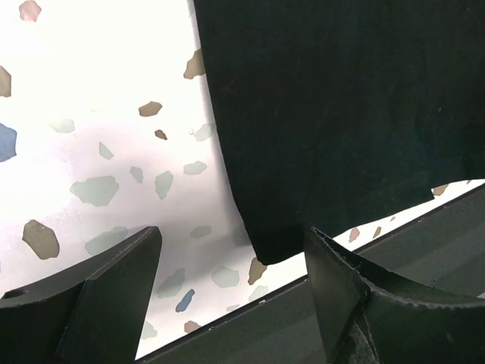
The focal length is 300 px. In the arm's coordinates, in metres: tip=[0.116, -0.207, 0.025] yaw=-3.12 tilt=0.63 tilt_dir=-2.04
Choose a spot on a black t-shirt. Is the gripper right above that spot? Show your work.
Black t-shirt: pixel (341, 113)
Going straight down, the gripper lands at: (222, 220)
Offset right in the picture: about 0.068 m
Offset up in the picture: about 0.058 m
Picture right, in the arm's axes = (cos(yaw), sin(yaw)) = (cos(-3.12), sin(-3.12)) = (-1.000, -0.022)
Picture up, in the arm's axes = (-sin(yaw), cos(yaw)) = (0.022, -1.000)
Move = offset right * picture right + offset up * picture up = 0.068 * (-1.000, -0.022) + 0.058 * (0.022, -1.000) = (-0.067, -0.059) m
Target = tip + move = (0.116, -0.207) + (-0.067, -0.059) = (0.049, -0.266) m
Distance to move = sqrt((-0.067)^2 + (-0.059)^2) = 0.089 m
Lined up (within 0.02 m)? 0.089 >= 0.02, so no
